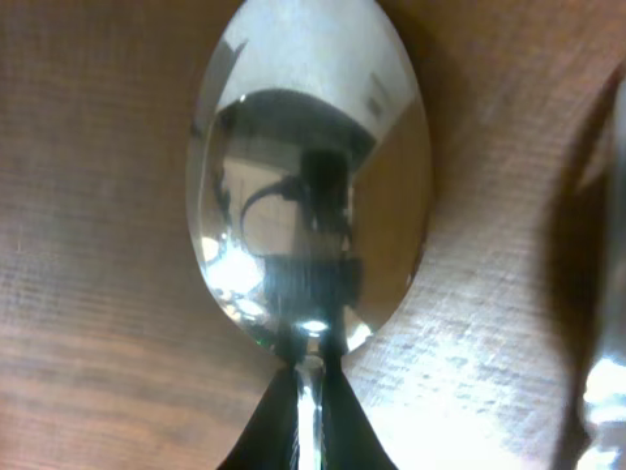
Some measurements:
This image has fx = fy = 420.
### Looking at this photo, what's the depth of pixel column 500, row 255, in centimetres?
8.6 centimetres

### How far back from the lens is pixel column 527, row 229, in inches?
3.3 inches

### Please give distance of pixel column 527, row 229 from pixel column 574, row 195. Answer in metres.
0.010 metres

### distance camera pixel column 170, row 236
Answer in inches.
3.5 inches

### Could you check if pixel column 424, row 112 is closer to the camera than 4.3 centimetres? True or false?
False

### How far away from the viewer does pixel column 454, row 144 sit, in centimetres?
8.0 centimetres

